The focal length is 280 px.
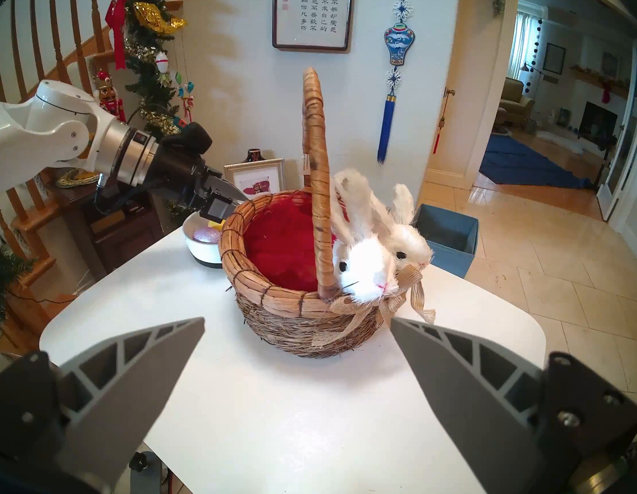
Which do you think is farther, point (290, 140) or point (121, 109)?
point (290, 140)

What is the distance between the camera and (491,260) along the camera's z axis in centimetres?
178.3

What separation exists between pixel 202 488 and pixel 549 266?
2268 mm

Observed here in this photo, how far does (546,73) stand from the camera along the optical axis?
446.3cm

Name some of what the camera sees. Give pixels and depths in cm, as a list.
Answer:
- tall arched handle (314, 171): 21.3 cm

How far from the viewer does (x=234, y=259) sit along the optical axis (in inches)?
11.15

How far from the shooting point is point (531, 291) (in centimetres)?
155.9

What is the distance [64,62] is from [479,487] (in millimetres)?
1683

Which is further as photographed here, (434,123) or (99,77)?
(434,123)

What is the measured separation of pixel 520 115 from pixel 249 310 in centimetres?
616.5

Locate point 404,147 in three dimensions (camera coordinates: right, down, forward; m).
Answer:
(0.448, -0.512, 1.422)

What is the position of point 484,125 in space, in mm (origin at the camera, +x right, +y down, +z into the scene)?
(1477, -1068, 2331)

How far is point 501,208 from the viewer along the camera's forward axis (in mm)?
2384

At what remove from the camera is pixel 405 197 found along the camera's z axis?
11.11 inches

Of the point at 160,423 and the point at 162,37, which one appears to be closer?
the point at 160,423

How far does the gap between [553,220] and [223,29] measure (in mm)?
2886

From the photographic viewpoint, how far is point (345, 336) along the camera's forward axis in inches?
12.09

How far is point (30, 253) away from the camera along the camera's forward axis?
928 mm
